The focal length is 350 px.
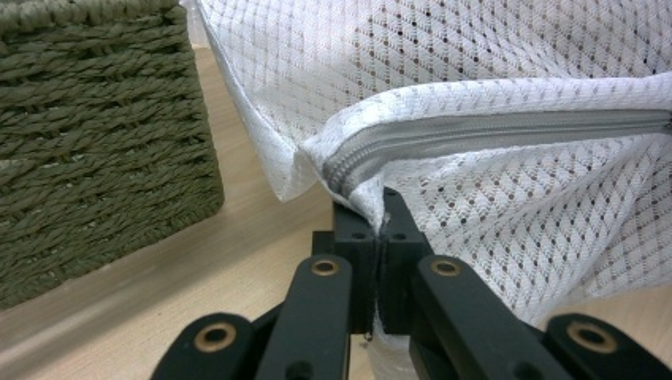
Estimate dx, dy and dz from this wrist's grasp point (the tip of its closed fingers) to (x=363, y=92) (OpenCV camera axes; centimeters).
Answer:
(0.2, -4.8, 2.9)

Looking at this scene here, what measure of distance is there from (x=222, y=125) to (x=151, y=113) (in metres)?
0.12

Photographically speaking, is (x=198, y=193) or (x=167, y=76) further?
(x=198, y=193)

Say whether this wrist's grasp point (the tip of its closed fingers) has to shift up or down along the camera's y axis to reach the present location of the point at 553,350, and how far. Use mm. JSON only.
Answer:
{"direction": "down", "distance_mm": 18}

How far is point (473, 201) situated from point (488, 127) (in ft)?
0.08

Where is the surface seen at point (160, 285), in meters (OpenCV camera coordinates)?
(-0.087, 0.047, 0.169)

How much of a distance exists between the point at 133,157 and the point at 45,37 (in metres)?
0.06

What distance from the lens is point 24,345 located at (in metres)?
0.14

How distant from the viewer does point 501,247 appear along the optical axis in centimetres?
11.8

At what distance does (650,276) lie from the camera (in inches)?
5.55

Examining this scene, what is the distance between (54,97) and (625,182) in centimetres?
20.4

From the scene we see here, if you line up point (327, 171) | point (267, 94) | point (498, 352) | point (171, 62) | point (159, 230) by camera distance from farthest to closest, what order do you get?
point (159, 230) → point (267, 94) → point (171, 62) → point (327, 171) → point (498, 352)

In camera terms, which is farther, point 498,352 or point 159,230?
point 159,230

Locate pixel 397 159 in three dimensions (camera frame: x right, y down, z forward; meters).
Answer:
(0.019, -0.010, 0.108)

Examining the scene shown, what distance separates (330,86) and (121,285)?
13.8 centimetres

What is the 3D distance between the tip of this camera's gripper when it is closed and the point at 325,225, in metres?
0.10

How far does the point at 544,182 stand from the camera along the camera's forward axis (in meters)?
0.13

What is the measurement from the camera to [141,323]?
156 millimetres

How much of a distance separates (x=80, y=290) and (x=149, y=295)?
0.104ft

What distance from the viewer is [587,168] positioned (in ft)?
0.44

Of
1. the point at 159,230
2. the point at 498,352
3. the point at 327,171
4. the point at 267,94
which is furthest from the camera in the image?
the point at 159,230

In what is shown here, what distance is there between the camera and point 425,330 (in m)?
0.07

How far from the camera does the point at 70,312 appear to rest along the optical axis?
0.15 meters

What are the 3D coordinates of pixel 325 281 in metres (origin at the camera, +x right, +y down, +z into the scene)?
(-0.002, 0.018, 0.068)

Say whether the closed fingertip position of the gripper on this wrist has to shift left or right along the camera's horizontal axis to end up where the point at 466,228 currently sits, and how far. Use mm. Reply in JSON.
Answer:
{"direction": "right", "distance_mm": 34}

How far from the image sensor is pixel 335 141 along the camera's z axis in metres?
0.10
